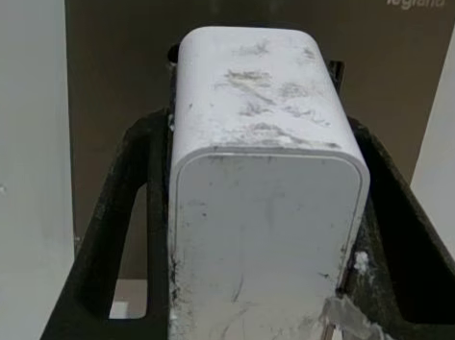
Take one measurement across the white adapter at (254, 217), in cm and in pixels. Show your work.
Real size ≈ 3.0 cm
Edge pixels: (168, 214), (360, 221)
Apparent size = √((360 − 168)² + (221 − 214)²) = 192 px
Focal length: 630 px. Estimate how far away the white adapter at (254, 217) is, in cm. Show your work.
Distance from the camera = focal length × real size ÷ apparent size = 630 × 3.0 ÷ 192 = 9.8 cm
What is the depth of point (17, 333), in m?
0.191
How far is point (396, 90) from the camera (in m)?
0.144
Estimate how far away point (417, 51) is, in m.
0.139
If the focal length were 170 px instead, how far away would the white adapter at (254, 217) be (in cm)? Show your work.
Distance from the camera = focal length × real size ÷ apparent size = 170 × 3.0 ÷ 192 = 2.7 cm
